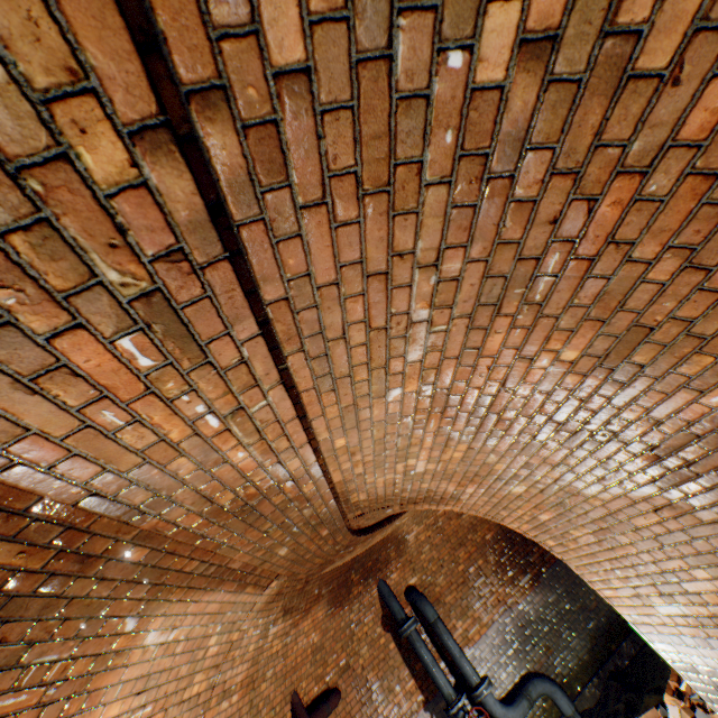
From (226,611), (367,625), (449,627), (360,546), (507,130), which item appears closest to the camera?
(507,130)

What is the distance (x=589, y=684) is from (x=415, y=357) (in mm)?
8966

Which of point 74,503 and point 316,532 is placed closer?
point 74,503

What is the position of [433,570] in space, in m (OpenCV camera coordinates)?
(1.60, 4.55, 7.72)

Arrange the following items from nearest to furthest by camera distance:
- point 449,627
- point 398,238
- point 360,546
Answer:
point 398,238
point 360,546
point 449,627

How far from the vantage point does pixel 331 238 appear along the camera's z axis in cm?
113

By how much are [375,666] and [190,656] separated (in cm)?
514

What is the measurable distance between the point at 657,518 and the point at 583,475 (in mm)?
527

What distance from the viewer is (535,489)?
3.20 metres

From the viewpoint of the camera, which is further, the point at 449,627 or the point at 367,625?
the point at 449,627

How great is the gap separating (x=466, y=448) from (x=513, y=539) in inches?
273

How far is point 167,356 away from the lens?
1.02 m

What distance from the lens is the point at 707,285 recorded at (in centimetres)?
127

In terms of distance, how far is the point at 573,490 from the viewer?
114 inches

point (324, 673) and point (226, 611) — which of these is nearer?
point (226, 611)

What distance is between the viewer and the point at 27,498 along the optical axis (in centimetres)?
119

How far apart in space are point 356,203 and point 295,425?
108 centimetres

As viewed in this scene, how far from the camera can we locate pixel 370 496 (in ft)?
12.5

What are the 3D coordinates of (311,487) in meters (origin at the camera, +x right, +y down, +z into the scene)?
(-0.33, 0.88, 2.47)

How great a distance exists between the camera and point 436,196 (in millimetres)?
1091

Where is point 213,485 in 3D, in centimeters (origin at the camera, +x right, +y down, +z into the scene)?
(-67, 58, 166)

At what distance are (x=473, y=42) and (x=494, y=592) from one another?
30.8ft

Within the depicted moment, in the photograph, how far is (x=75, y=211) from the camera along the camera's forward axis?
0.67 metres
